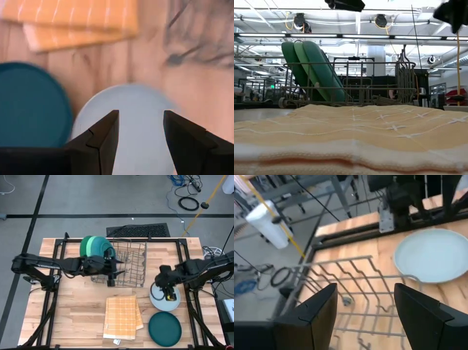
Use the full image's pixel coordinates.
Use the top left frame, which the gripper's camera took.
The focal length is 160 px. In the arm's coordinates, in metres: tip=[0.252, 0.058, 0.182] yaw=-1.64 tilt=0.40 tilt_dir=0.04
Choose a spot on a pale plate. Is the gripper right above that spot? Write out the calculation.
Pale plate: pixel (126, 129)
Spot straight below the gripper: (138, 102)
Error right in the image ~ -0.022 m
Error up in the image ~ -0.051 m
Image right, in the arm's axes = (cos(yaw), sin(yaw)) = (cos(-1.64), sin(-1.64)) = (-0.069, -0.998)
Image up, in the arm's axes = (-sin(yaw), cos(yaw)) = (0.998, -0.069)
Move = error right * image right + error up * image up = -0.022 * (-0.069, -0.998) + (-0.051) * (0.998, -0.069) = (-0.049, 0.025) m
Target = tip + move = (0.252, 0.058) + (-0.049, 0.025) = (0.203, 0.083) m
Distance to move = sqrt((-0.049)**2 + 0.025**2) = 0.055 m
Lined up (within 0.02 m)? 0.055 >= 0.02, so no
